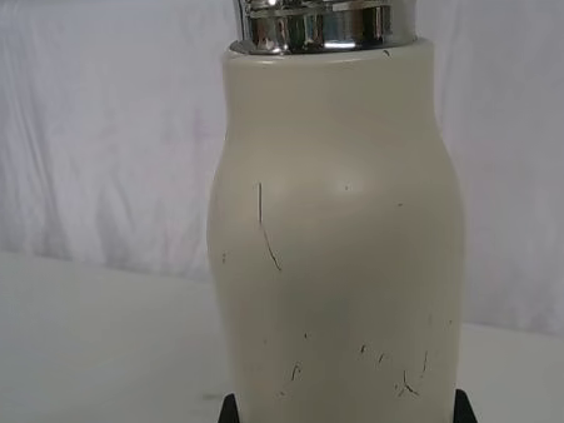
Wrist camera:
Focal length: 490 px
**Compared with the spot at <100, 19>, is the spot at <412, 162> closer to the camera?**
Yes.

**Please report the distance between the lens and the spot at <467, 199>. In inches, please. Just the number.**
17.9

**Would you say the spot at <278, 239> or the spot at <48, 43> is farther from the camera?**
spot at <48, 43>

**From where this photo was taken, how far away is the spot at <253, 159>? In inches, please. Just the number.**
4.3

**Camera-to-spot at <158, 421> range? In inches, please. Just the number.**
13.8

